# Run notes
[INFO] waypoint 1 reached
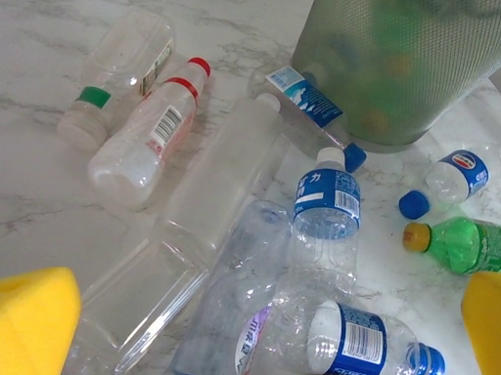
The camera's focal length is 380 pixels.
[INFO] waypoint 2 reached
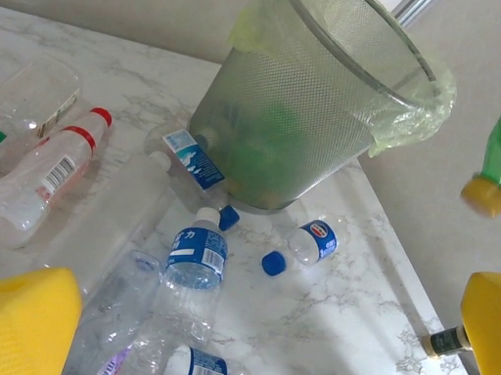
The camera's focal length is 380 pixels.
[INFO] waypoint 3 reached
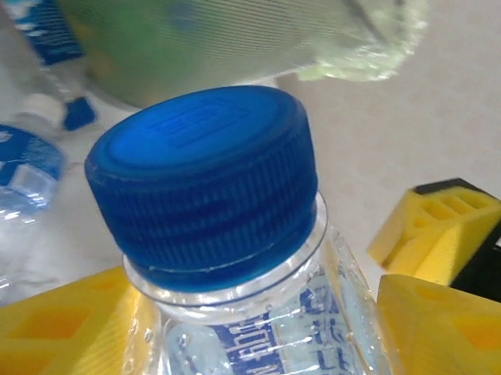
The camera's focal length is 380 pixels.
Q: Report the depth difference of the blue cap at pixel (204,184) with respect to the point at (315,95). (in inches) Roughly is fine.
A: -27
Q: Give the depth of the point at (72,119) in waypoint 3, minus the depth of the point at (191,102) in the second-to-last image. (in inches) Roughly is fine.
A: -12
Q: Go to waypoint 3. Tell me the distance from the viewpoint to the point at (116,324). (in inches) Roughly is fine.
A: 3
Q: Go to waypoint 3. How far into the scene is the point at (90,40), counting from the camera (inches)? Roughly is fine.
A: 13
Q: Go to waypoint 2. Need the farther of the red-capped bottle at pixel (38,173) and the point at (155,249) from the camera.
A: point at (155,249)
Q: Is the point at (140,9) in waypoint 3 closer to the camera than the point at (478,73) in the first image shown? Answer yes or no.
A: Yes.
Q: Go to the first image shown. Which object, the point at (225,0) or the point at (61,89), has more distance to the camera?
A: point at (225,0)
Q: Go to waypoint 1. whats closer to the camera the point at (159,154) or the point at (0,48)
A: point at (159,154)
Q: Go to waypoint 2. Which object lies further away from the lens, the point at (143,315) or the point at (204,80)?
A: point at (204,80)
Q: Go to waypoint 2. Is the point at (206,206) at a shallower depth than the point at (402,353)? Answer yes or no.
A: Yes.
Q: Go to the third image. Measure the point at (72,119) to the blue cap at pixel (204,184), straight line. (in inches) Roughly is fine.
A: 13
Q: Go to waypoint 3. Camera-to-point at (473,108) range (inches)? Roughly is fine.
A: 23
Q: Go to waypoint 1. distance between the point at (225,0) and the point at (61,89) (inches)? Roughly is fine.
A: 12
